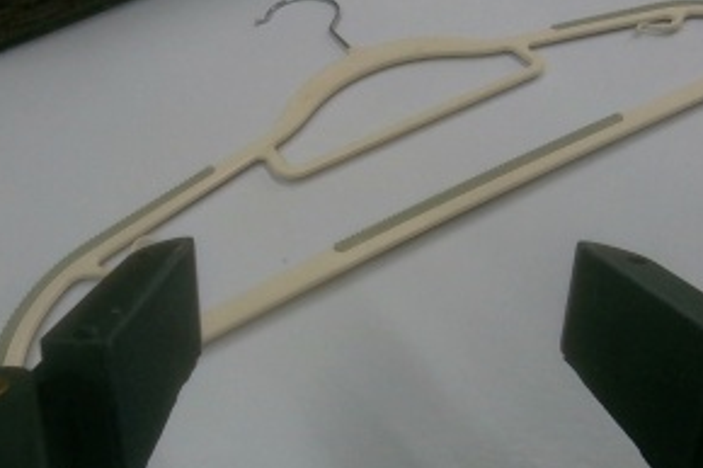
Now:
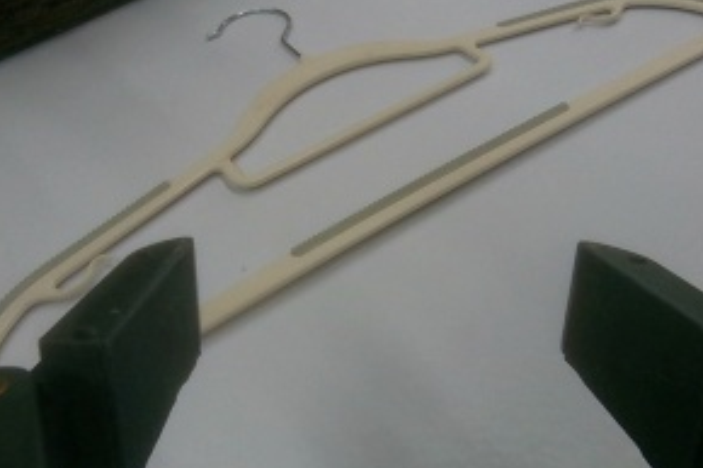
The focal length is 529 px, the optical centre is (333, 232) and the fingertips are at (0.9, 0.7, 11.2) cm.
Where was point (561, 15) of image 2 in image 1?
[617, 21]
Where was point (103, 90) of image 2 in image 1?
[150, 70]
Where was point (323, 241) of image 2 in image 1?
[369, 237]
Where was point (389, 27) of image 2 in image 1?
[440, 23]
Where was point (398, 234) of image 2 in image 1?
[443, 235]
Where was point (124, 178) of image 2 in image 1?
[169, 160]
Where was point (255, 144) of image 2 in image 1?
[300, 134]
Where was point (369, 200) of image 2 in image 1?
[414, 199]
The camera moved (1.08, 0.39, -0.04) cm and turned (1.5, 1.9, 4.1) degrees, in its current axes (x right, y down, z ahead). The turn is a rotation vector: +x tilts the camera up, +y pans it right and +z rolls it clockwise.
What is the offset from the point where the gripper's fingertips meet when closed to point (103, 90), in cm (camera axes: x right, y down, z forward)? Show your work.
Match in image 1: (150, 70)
Lens distortion: small
Without the rotation = (150, 70) rotated by (-1.5, -1.9, -4.1) degrees = (121, 97)
Disparity in x = 121 - 103 = 18 px
Pixels from centre = 121 - 333 = -212 px
Depth = (focal length * move right - pixels from centre * move ahead) / disparity = (529 * 1.08 - (-212) * (-0.04)) / 18 = (571.32 - 8.48) / 18 = 562.84 / 18 = 31.3 cm
Right of the camera = (x - centre x) * depth / focal length = (103 - 333) * 31.3 / 529 = -13.6 cm
Down from the camera = (y - centre y) * depth / focal length = (90 - 232) * 31.3 / 529 = -8.4 cm
From the fingertips = (right, down, depth) - fingertips = (-13.6, -8.4, 31.3) - (0.9, 0.7, 11.2) = (-14.5, -9.1, 20.1) cm
Between the fingers? no
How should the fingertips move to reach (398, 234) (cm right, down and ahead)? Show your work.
Match in image 1: (443, 235)
Lens distortion: small
Without the rotation = (443, 235) rotated by (-1.5, -1.9, -4.1) degrees = (425, 242)
Disparity in x = 425 - 398 = 27 px
Pixels from centre = 425 - 333 = 92 px
Depth = (focal length * move right - pixels from centre * move ahead) / disparity = (529 * 1.08 - 92 * (-0.04)) / 27 = (571.32 - (-3.68)) / 27 = 575 / 27 = 21.3 cm
Right of the camera = (x - centre x) * depth / focal length = (398 - 333) * 21.3 / 529 = 2.6 cm
Down from the camera = (y - centre y) * depth / focal length = (234 - 232) * 21.3 / 529 = 0.1 cm
From the fingertips = (right, down, depth) - fingertips = (2.6, 0.1, 21.3) - (0.9, 0.7, 11.2) = (1.7, -0.6, 10.1) cm
Between the fingers? no
